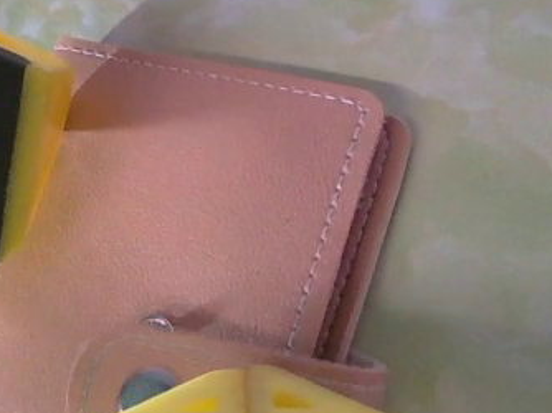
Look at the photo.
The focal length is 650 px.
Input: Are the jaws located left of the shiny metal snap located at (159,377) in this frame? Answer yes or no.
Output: no
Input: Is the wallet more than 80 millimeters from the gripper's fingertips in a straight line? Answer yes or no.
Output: no
